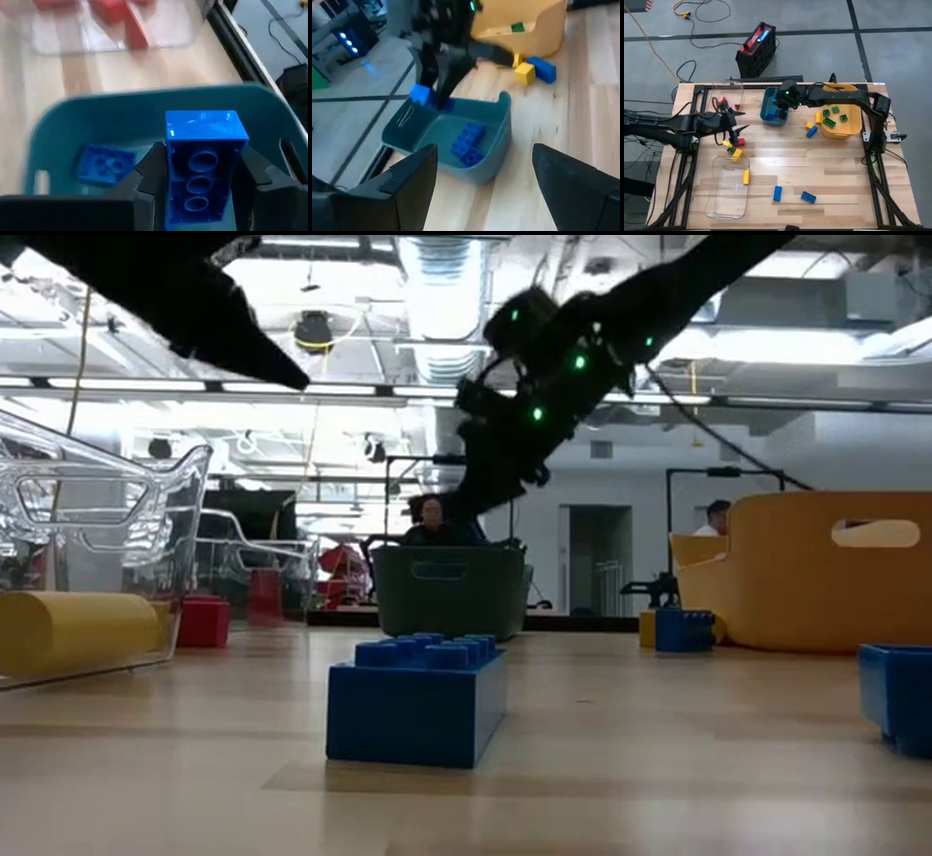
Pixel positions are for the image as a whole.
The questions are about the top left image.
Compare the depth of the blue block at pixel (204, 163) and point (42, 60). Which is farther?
point (42, 60)
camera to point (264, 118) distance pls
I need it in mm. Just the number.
193
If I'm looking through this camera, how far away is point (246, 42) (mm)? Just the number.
293
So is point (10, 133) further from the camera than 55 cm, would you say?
no
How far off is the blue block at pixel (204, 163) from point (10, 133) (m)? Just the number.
0.224
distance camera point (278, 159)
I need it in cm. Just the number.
18.5
